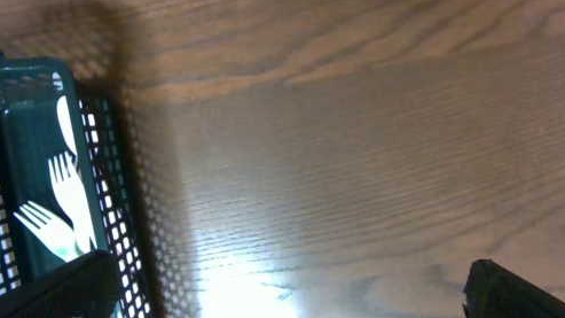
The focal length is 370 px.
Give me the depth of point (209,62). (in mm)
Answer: 317 millimeters.
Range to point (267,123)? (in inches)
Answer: 12.6 inches.
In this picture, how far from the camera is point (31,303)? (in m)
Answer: 0.070 meters.
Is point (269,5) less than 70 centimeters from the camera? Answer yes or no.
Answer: Yes.
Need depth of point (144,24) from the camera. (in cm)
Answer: 31.6 centimeters.
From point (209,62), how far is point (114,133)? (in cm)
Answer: 9.9 centimeters.
